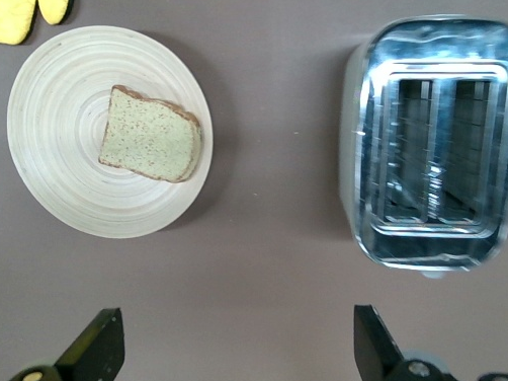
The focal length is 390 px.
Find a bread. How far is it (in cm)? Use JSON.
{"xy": [153, 138], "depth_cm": 55.1}
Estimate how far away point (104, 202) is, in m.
0.59
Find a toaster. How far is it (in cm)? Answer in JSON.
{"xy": [431, 108], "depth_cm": 37.0}
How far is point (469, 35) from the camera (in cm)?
35.1
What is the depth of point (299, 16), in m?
0.53
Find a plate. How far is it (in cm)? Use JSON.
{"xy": [58, 103], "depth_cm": 56.7}
